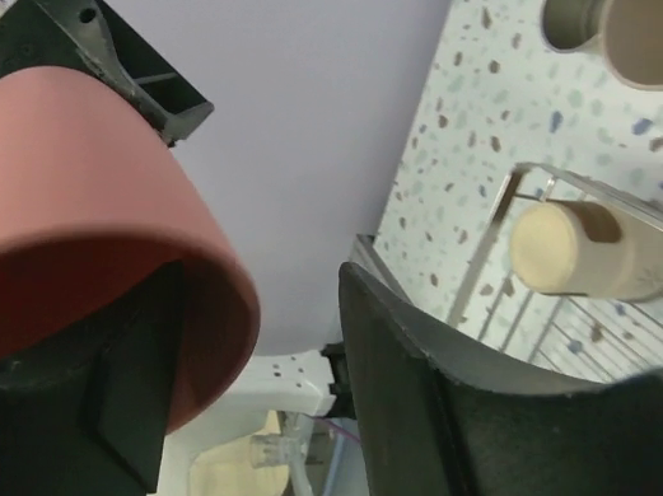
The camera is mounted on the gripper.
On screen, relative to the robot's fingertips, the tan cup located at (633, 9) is higher.
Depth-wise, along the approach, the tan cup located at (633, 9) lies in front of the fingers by 20cm.
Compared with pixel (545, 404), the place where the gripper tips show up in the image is higher.
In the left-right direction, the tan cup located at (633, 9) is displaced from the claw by 22cm to the right.
